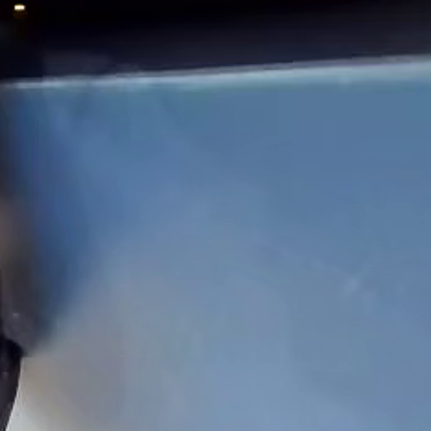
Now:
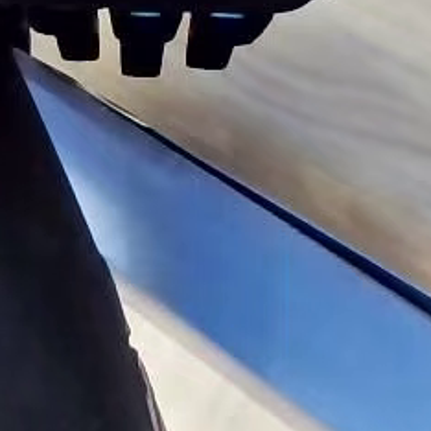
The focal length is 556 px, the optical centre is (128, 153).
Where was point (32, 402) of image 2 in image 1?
on the gripper
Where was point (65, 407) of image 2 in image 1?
on the gripper
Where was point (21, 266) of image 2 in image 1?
on the gripper
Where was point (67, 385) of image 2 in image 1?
on the gripper
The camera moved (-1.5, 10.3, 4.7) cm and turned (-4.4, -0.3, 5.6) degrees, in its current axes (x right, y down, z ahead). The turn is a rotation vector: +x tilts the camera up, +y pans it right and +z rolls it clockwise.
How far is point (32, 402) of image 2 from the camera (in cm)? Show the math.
In image 1: it moves with the camera, so can't triangulate
Estimated depth ~ 6.8 cm
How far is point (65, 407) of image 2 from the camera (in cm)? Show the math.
In image 1: it moves with the camera, so can't triangulate
Estimated depth ~ 7.0 cm
